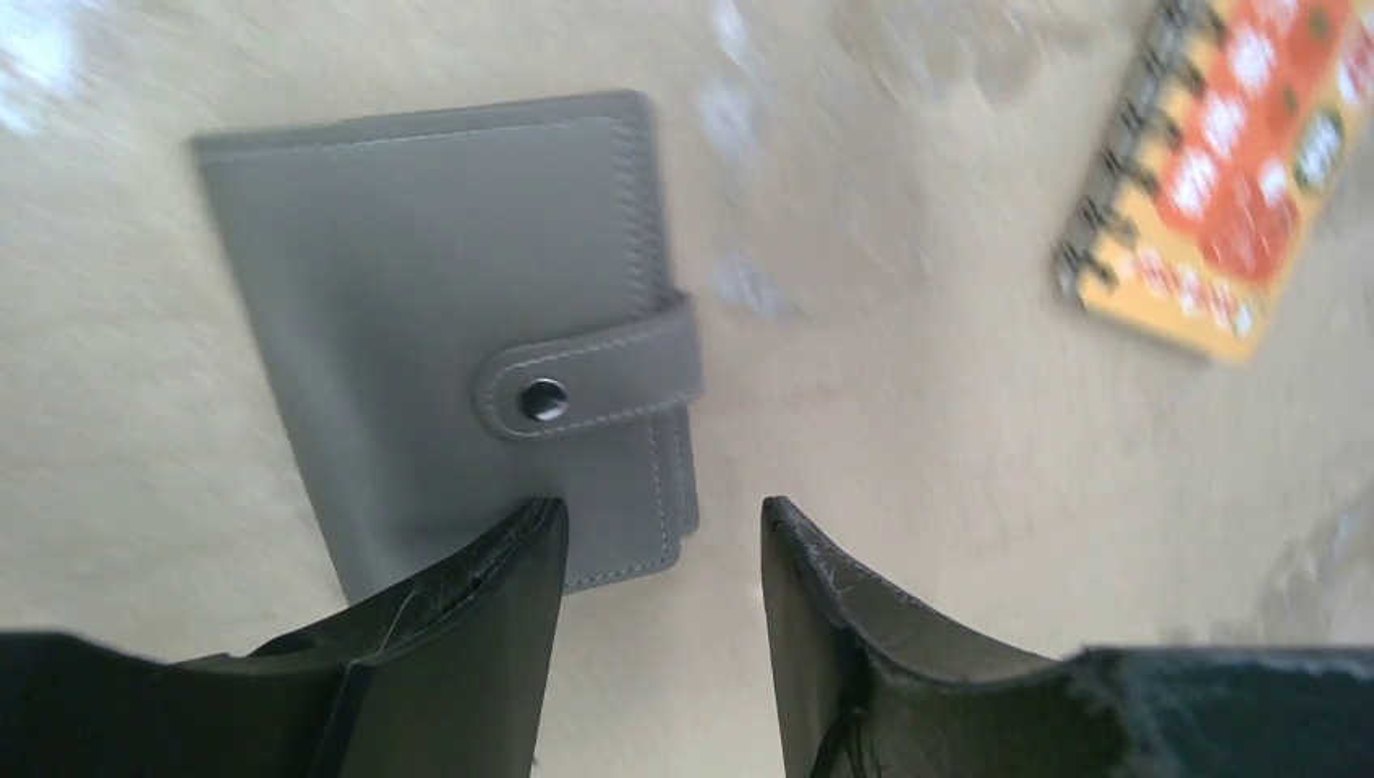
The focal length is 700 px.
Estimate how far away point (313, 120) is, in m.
0.12
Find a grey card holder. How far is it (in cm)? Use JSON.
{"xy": [438, 324], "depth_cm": 13.3}
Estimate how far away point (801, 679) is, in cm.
9.4
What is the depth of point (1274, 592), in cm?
28.4
